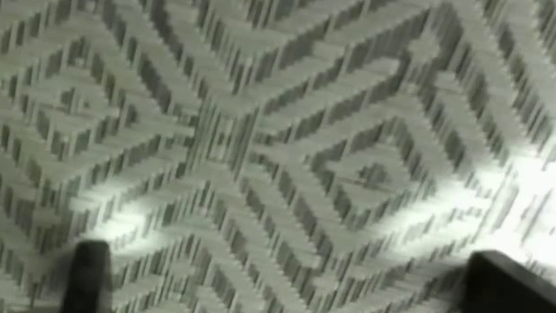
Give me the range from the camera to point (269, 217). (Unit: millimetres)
The camera is 152 millimetres from point (269, 217).

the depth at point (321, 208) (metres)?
It's roughly 0.152 metres from the lens.

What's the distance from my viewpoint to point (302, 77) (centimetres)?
Maybe 14.0 centimetres.

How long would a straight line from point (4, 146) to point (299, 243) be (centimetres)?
Roughly 7.1 centimetres in a straight line.

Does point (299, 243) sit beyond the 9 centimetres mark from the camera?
Yep

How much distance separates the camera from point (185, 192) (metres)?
I'd say 0.147 metres.

